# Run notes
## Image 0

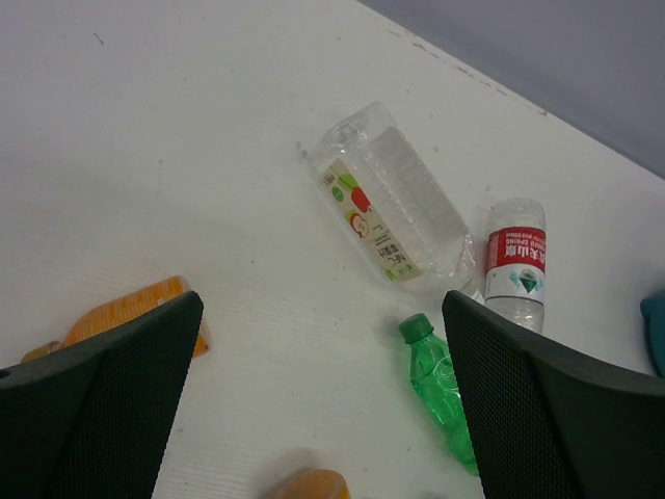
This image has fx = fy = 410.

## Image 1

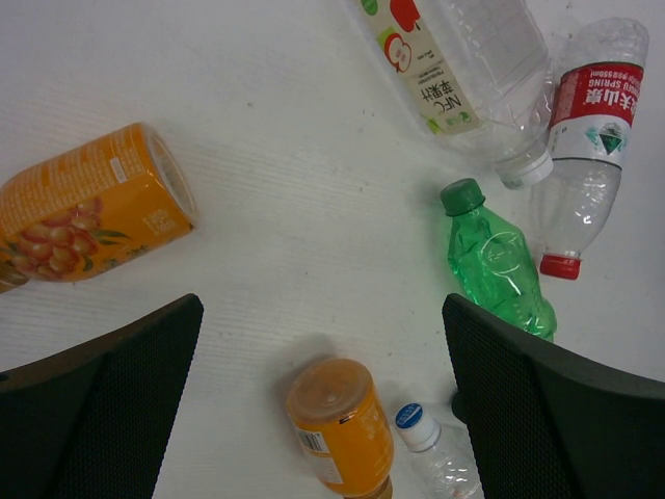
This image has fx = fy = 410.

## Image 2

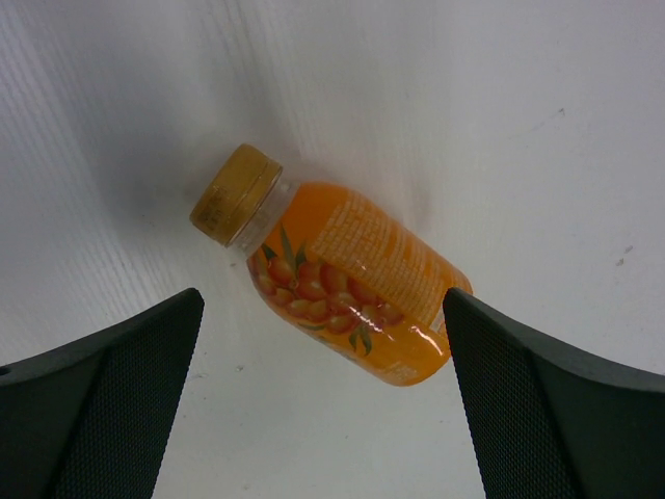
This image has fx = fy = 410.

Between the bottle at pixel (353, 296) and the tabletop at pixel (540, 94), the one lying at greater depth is the tabletop.
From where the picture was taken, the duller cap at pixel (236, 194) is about 14.7 centimeters away.
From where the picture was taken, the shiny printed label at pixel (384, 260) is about 15.4 centimeters away.
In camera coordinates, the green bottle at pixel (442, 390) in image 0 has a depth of 38.2 centimeters.
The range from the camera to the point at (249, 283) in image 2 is 20.2 centimeters.
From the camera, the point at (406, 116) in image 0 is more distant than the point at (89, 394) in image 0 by 41.9 centimeters.
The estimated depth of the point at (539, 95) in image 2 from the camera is 22.2 centimeters.
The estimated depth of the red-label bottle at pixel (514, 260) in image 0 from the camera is 45.0 centimeters.
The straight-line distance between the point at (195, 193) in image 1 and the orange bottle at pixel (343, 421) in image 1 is 17.3 centimeters.
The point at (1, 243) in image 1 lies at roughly 18.5 centimeters from the camera.
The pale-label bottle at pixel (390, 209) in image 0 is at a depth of 37.5 centimeters.
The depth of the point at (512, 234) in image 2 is 25.3 centimeters.
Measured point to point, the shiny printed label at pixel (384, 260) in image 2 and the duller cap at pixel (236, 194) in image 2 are 6.0 centimeters apart.
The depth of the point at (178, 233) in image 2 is 18.1 centimeters.
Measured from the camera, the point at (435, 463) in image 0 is 40.8 centimeters away.
